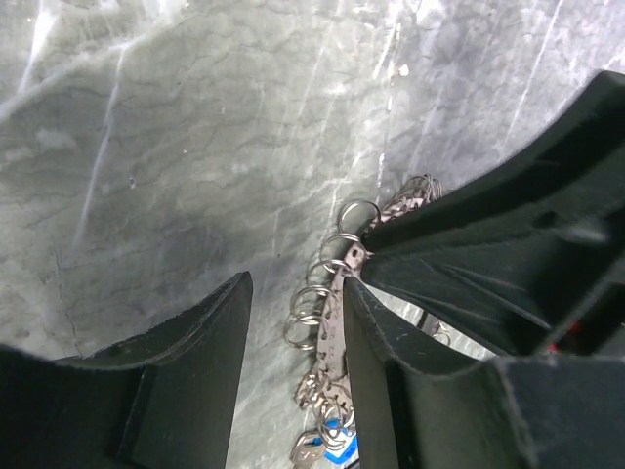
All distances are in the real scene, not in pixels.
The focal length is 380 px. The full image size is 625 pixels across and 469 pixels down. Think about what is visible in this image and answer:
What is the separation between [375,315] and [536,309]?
0.283 ft

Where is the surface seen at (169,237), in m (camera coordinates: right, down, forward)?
(-0.050, 0.000, 0.135)

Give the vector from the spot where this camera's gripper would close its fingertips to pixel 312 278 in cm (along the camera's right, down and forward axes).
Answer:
(0.7, 0.3, 4.0)

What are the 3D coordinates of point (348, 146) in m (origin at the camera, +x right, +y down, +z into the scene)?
(0.017, -0.043, 0.181)

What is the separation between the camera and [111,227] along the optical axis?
0.122 m

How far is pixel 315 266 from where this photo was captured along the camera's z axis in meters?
0.188

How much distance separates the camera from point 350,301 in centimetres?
12.5

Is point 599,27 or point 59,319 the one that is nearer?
point 59,319

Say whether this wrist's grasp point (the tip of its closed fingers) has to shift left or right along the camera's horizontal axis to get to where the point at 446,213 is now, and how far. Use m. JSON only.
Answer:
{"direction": "right", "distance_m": 0.067}

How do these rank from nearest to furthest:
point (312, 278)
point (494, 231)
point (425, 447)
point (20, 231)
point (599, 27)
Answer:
point (425, 447) < point (20, 231) < point (494, 231) < point (312, 278) < point (599, 27)

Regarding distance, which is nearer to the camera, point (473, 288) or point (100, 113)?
point (100, 113)

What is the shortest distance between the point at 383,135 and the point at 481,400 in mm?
174

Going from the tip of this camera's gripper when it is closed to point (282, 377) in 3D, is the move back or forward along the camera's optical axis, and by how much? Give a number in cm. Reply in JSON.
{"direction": "forward", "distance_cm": 4.5}

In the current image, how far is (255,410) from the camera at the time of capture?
0.188 metres

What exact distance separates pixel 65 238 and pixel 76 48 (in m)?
0.054

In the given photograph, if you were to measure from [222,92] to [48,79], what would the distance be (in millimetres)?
52

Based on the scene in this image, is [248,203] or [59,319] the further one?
[248,203]

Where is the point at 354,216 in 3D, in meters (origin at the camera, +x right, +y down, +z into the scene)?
(0.022, -0.011, 0.197)

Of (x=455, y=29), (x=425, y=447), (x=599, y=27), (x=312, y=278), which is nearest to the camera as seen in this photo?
(x=425, y=447)

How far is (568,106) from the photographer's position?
0.498ft

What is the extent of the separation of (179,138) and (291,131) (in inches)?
1.88

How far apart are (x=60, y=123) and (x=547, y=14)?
328 millimetres

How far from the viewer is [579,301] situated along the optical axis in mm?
133

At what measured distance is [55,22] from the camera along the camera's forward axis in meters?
0.099

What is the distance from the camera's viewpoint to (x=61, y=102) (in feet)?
0.342

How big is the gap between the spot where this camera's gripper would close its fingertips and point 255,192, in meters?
0.039

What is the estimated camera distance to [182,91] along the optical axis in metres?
0.125
